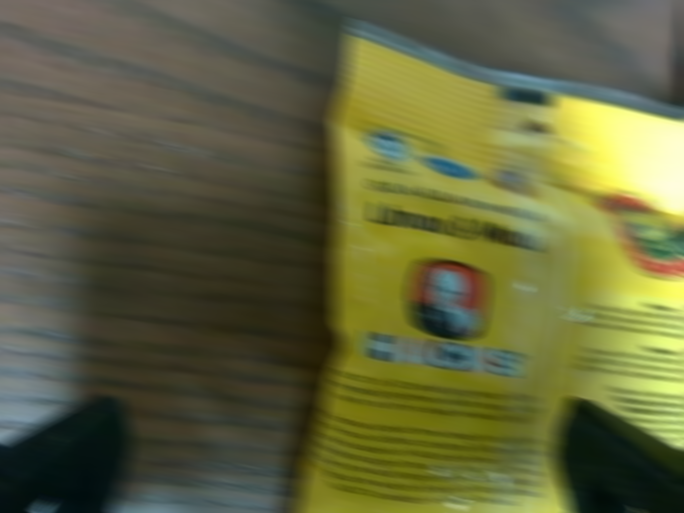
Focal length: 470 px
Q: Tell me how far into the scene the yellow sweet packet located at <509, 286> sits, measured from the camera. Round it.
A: 11 cm
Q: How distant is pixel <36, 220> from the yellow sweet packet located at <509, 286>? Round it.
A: 11 cm
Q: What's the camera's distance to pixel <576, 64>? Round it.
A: 15 cm
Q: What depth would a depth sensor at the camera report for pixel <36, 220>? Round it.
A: 11 cm
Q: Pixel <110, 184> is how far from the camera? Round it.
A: 12 cm
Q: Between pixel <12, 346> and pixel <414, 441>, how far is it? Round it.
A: 9 cm
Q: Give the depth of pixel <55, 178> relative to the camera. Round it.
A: 11 cm
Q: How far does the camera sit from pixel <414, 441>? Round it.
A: 10 cm
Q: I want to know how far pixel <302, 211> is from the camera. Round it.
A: 13 cm
